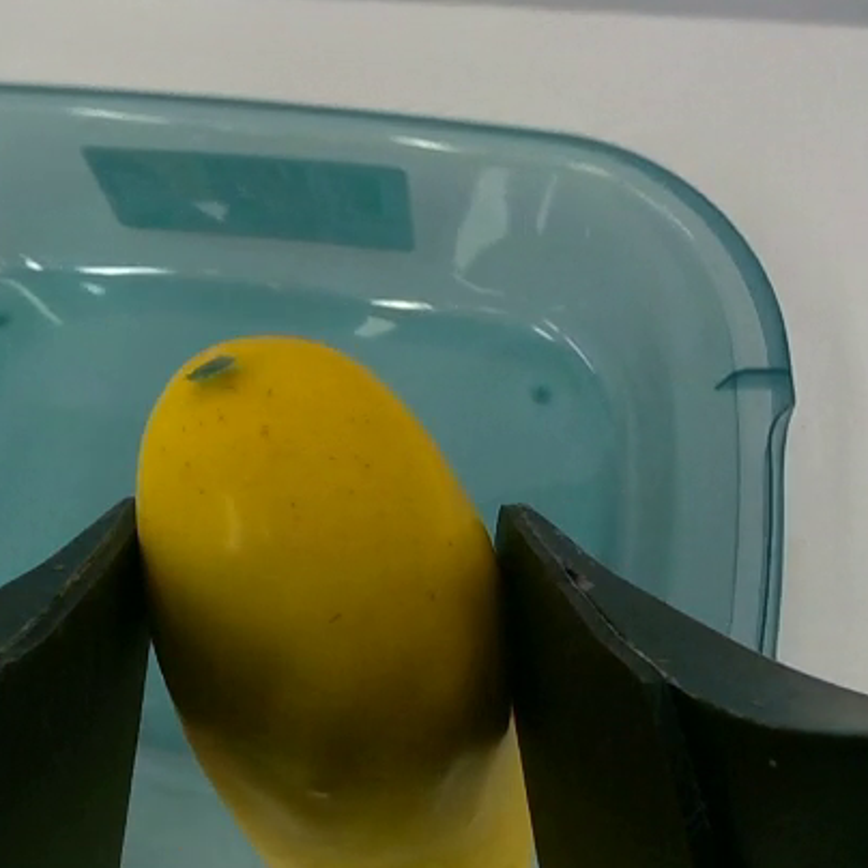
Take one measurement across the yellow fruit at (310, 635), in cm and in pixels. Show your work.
Physical span ≈ 4.9 cm
Opposite edges: (158, 656), (497, 610)
Apparent span = sqrt((497 - 158)^2 + (656 - 610)^2) = 342 px
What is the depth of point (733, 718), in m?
0.063
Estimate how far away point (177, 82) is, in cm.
40.6
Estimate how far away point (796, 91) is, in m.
0.366
